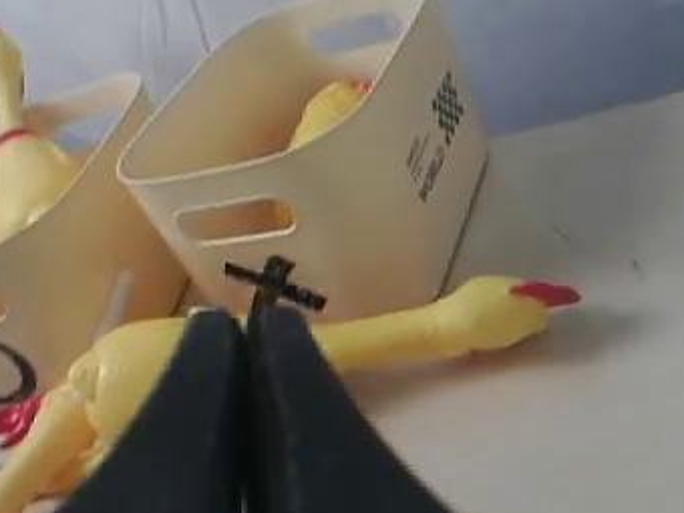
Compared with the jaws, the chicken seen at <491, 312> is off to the right.
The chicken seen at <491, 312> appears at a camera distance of 52 centimetres.
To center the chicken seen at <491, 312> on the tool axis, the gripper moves 13 centimetres right and 21 centimetres down.
